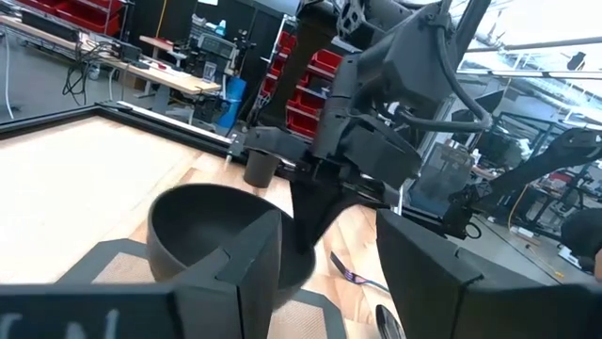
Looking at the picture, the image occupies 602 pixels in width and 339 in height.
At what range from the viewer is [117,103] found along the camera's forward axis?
0.76 meters

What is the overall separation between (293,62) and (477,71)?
5.09 meters

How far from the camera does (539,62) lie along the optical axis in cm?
439.5

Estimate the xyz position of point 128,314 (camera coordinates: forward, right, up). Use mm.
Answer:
(35, -20, -17)

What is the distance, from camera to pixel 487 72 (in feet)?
15.29

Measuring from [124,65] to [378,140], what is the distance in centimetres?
198.7

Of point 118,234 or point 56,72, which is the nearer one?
point 118,234

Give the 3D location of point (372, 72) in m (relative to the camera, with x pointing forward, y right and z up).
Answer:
(0.269, 0.061, 0.088)

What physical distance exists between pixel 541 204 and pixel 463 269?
4675 mm

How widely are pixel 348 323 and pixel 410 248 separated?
1.113 feet

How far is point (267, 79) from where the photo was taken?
4.42m

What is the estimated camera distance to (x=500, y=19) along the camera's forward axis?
14.541 ft

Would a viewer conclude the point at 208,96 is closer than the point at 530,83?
Yes

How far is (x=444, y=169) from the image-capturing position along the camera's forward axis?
356.3cm

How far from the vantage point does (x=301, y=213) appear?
1.009 feet

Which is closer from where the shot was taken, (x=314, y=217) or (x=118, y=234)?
(x=314, y=217)

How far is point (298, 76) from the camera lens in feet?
2.04

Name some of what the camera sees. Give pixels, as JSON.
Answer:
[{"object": "bowl", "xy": [212, 234]}]
